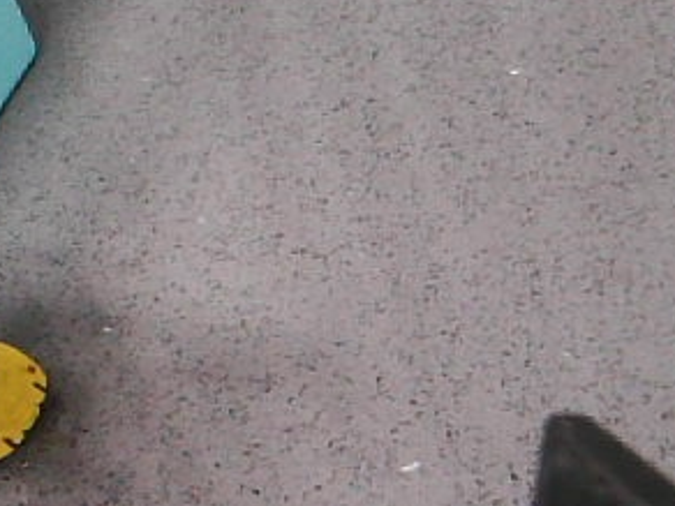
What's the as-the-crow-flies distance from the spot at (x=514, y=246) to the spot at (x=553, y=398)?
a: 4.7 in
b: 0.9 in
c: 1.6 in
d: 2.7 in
d
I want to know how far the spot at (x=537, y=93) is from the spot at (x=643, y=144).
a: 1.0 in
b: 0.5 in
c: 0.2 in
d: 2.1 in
d
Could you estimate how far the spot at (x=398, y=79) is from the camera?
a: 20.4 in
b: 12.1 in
a
